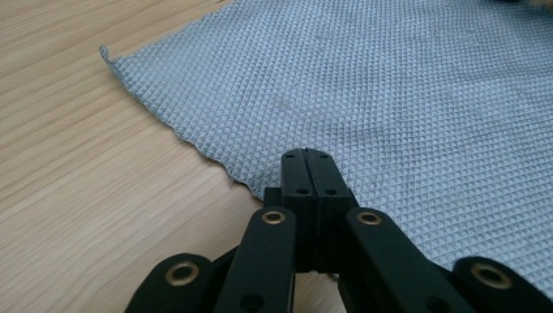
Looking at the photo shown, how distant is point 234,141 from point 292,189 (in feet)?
0.154

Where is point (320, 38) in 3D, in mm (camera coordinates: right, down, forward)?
(26, -70, 167)

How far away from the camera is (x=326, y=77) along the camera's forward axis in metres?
0.151

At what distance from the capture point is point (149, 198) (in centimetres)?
11.8

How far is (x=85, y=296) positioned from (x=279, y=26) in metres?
0.159

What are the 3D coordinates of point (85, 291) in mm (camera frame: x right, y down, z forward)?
(-68, 48, 100)

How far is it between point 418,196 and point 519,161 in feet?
0.216

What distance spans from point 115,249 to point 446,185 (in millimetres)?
137

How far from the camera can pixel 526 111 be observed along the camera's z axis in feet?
0.509

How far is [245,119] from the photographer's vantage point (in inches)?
5.02

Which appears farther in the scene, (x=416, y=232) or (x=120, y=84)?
(x=120, y=84)

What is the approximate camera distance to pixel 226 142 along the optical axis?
4.63 inches

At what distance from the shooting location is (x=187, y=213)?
0.118m

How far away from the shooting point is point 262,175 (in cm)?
10.8

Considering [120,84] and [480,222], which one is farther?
[120,84]

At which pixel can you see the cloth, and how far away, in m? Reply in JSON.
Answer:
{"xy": [364, 98], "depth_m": 0.145}

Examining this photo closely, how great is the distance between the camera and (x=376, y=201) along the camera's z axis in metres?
0.108

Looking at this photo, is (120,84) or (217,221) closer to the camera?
(217,221)
